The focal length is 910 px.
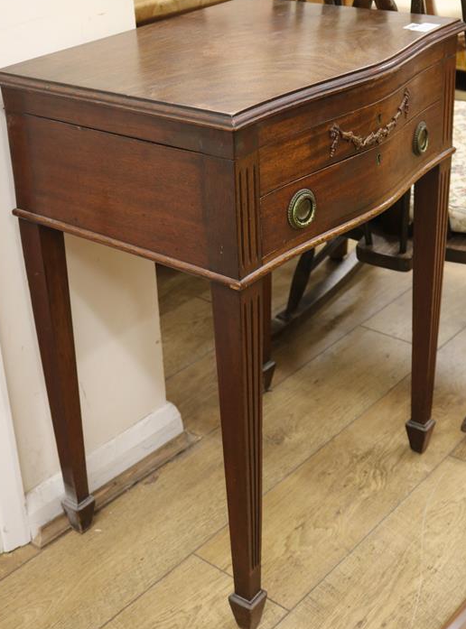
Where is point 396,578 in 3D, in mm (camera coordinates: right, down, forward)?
(277, 448, 1546)

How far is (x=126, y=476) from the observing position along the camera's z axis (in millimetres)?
1803

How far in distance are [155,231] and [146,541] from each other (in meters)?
0.68

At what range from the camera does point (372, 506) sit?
171 cm

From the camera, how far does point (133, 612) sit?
4.90 ft

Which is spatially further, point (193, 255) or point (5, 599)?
point (5, 599)

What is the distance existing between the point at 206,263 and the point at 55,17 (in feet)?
1.75

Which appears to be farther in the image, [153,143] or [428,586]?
[428,586]

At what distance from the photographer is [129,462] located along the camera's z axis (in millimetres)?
1819

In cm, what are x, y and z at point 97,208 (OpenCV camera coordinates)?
(-19, -15, 128)

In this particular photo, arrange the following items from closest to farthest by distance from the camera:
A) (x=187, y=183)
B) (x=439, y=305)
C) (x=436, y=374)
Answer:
(x=187, y=183)
(x=439, y=305)
(x=436, y=374)

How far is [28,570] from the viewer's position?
5.22 feet

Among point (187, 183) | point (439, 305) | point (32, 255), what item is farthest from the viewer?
point (439, 305)

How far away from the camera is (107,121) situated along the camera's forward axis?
3.91ft

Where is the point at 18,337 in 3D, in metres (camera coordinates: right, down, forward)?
(-0.36, 0.04, 1.53)

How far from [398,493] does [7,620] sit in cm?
75

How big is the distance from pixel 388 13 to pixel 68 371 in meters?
0.80

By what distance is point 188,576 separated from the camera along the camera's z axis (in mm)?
1567

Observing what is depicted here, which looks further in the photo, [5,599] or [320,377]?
[320,377]

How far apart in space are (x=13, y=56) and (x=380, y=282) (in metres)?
1.42

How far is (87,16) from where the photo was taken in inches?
58.1

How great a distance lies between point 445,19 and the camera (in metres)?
1.46

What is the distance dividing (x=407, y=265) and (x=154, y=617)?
79 cm
